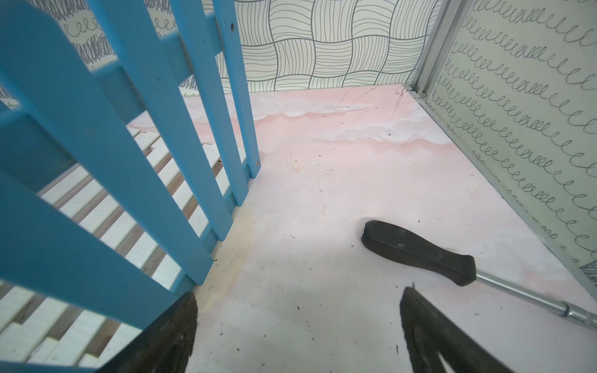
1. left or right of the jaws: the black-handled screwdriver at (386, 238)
right
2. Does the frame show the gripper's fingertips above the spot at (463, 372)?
yes
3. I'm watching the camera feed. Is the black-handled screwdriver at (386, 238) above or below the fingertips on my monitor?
above
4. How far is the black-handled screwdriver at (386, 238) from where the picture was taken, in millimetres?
176
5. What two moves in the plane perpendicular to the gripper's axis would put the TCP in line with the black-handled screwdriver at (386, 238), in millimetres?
76 right, 30 down
